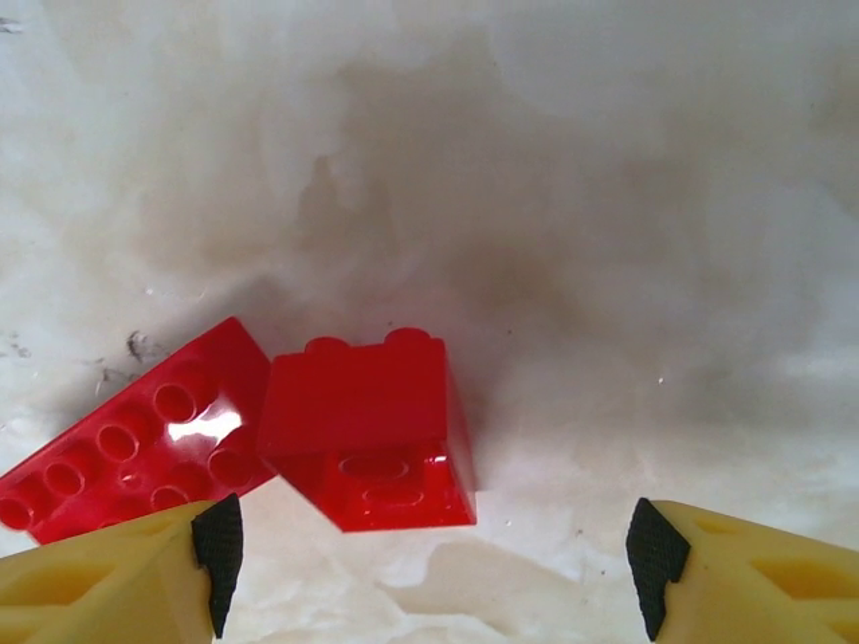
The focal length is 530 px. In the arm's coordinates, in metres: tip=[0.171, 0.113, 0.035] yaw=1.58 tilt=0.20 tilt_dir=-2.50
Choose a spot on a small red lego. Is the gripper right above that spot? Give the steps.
Small red lego: pixel (369, 436)
Spot straight below the gripper: (438, 498)
Error right in the image ≈ -0.011 m
Error up in the image ≈ 0.018 m
Image right, in the arm's axes = (cos(yaw), sin(yaw)) = (cos(1.58), sin(1.58)) = (-0.009, 1.000)
Image up, in the arm's axes = (-sin(yaw), cos(yaw)) = (-1.000, -0.009)
Move = error right × image right + error up × image up = -0.011 × (-0.009, 1.000) + 0.018 × (-1.000, -0.009) = (-0.018, -0.011) m
Target = tip + move = (0.171, 0.113) + (-0.018, -0.011) = (0.153, 0.102) m
Length of the move = √((-0.018)² + (-0.011)²) = 0.021 m
Lined up (within 0.02 m)? 0.021 ≥ 0.02, so no
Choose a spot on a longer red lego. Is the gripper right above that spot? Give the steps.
Longer red lego: pixel (129, 448)
Spot straight below the gripper: (438, 498)
Error right in the image ≈ -0.064 m
Error up in the image ≈ 0.007 m
Image right, in the arm's axes = (cos(yaw), sin(yaw)) = (cos(1.58), sin(1.58)) = (-0.009, 1.000)
Image up, in the arm's axes = (-sin(yaw), cos(yaw)) = (-1.000, -0.009)
Move = error right × image right + error up × image up = -0.064 × (-0.009, 1.000) + 0.007 × (-1.000, -0.009) = (-0.006, -0.064) m
Target = tip + move = (0.171, 0.113) + (-0.006, -0.064) = (0.165, 0.049) m
Length of the move = √((-0.006)² + (-0.064)²) = 0.064 m
Lined up (within 0.02 m)? 0.064 ≥ 0.02, so no
